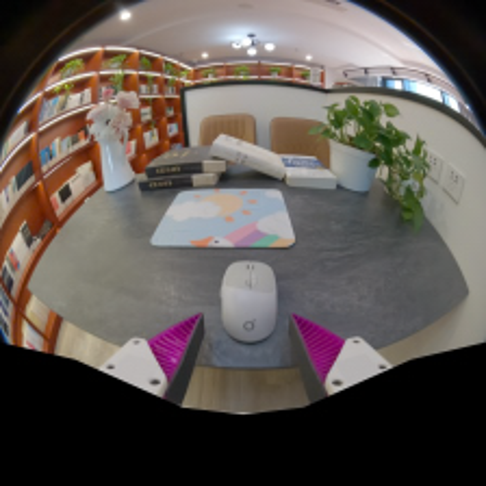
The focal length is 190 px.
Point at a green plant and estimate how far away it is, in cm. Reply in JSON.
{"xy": [361, 124], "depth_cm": 30.7}
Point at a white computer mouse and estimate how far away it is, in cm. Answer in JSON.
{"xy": [248, 289], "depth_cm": 19.4}
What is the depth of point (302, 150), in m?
1.016
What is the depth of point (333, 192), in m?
0.451
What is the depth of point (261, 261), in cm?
27.7
